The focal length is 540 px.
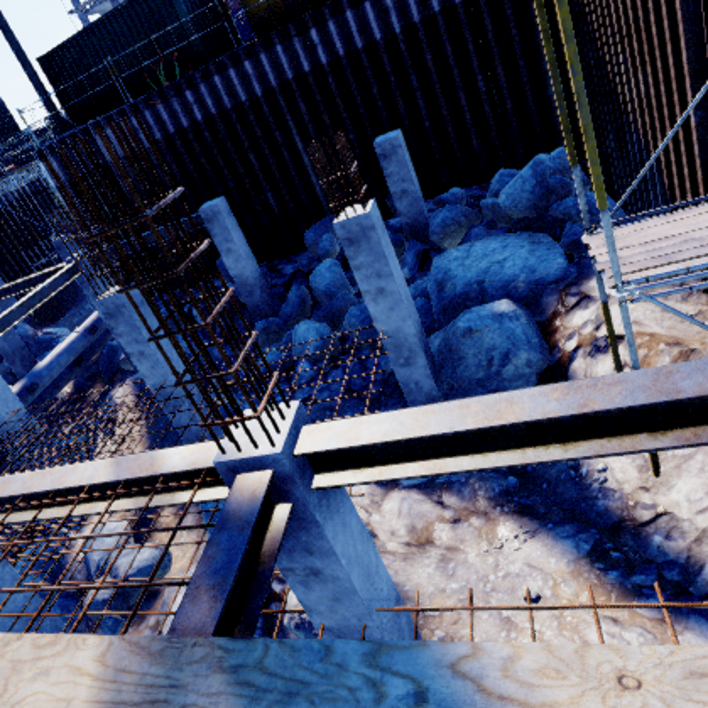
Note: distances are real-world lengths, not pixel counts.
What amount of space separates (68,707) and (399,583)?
4.70m

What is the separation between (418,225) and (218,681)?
11689 millimetres

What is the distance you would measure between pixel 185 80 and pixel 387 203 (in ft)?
22.2

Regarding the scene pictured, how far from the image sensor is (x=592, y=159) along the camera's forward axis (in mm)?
5139

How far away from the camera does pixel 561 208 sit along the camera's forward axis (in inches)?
423

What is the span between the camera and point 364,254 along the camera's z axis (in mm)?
8440

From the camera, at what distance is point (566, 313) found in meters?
9.39

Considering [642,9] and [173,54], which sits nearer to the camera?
[642,9]

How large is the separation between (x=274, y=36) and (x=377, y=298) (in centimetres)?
897

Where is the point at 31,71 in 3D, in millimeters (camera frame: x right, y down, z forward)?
(-10228, -8943, 15312)

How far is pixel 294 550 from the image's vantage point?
4619mm

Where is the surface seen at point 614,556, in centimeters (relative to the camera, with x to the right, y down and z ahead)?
(290, 225, 680)

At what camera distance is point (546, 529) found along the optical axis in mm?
7495

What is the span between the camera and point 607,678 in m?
2.33

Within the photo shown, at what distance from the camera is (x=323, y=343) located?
12687 mm

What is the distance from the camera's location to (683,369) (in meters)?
3.55

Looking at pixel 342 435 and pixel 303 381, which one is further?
pixel 303 381

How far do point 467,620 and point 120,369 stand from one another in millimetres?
15507

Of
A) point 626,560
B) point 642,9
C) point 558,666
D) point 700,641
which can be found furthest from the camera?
point 642,9

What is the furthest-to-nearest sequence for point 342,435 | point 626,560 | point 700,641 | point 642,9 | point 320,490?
point 642,9 > point 626,560 > point 700,641 > point 320,490 > point 342,435

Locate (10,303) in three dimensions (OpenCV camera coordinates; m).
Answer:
(-16.11, -2.39, 23.61)

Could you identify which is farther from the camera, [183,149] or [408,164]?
[183,149]

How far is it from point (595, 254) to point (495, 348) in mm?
2819
